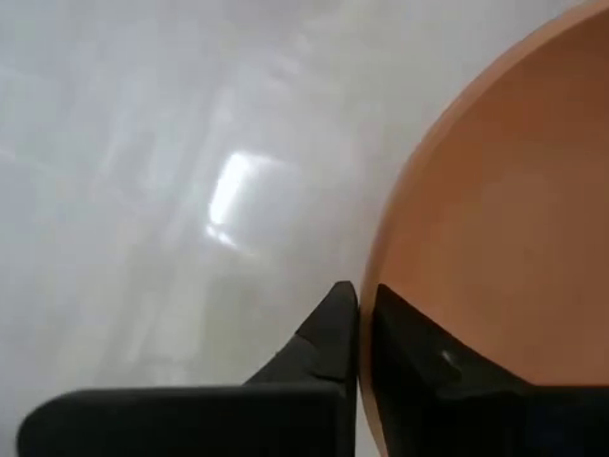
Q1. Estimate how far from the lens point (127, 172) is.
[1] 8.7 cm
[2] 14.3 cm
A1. [2]

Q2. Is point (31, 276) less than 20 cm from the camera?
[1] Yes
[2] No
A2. [1]

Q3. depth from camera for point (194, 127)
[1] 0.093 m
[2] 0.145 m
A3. [2]

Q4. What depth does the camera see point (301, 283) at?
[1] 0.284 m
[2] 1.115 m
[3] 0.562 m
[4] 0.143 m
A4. [4]

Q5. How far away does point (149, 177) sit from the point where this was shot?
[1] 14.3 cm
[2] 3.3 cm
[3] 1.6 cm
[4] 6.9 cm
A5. [1]

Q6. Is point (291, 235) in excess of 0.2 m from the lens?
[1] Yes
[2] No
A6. [2]

